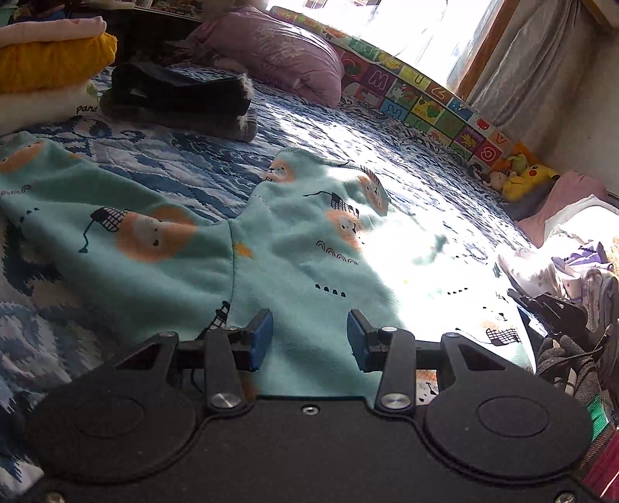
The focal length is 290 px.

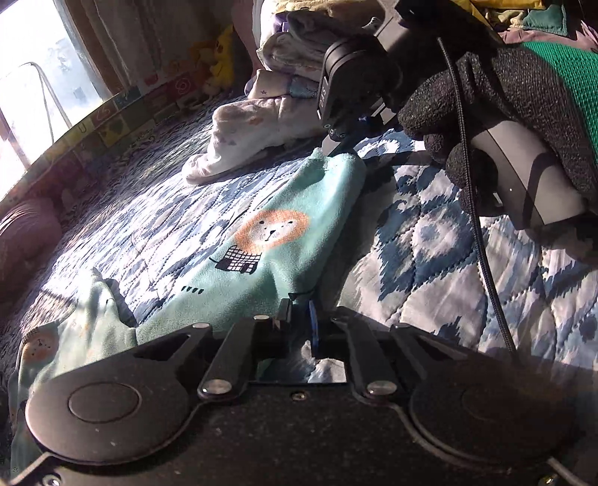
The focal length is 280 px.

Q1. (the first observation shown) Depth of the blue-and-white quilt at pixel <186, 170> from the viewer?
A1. The camera's distance to the blue-and-white quilt at pixel <186, 170> comes out to 10.8 inches.

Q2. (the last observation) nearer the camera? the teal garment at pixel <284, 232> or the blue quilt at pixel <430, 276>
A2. The teal garment at pixel <284, 232> and the blue quilt at pixel <430, 276> differ in depth, and the closer of them is the blue quilt.

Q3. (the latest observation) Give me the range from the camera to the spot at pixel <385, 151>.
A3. The range from the camera to the spot at pixel <385, 151> is 10.5 inches.

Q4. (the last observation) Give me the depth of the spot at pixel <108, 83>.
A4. The camera is separated from the spot at pixel <108, 83> by 44.3 inches.

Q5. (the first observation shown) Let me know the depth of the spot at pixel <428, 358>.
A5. In camera coordinates, the spot at pixel <428, 358> has a depth of 3.5 inches.

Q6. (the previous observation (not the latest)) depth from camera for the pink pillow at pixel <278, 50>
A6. The camera is separated from the pink pillow at pixel <278, 50> by 36.4 inches.

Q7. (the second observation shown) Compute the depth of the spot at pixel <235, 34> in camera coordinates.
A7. The spot at pixel <235, 34> sits 45.5 inches from the camera.

